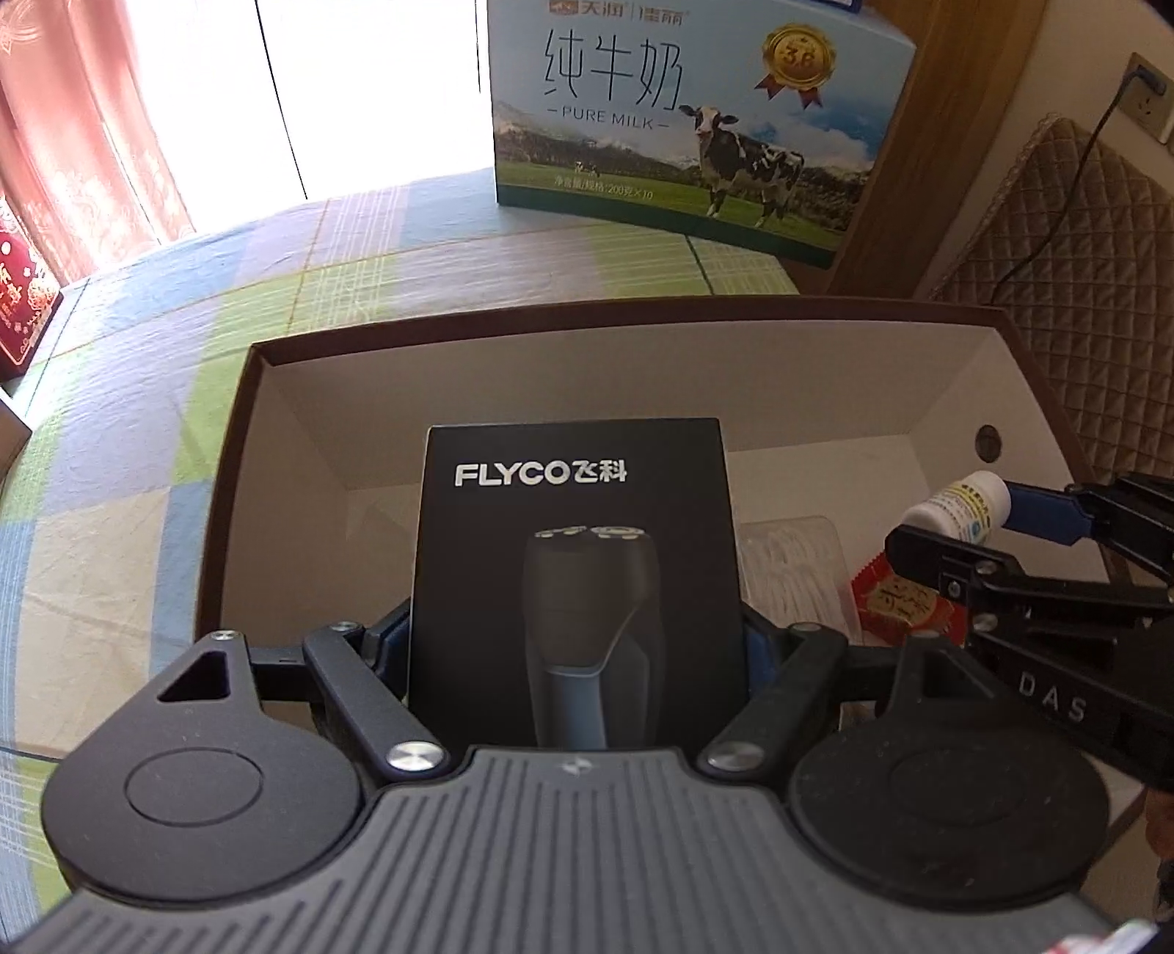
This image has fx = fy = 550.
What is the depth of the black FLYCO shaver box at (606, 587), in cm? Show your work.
Actual size ≈ 7.4 cm
Edges: (414, 587), (738, 587)
Size in pixels = 738 - 414 = 324 px
Distance from the camera = focal length * actual size / size in pixels = 550 * 7.4 / 324 = 12.6 cm
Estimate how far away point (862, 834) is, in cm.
4.2
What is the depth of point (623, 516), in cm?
12.5
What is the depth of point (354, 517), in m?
0.26
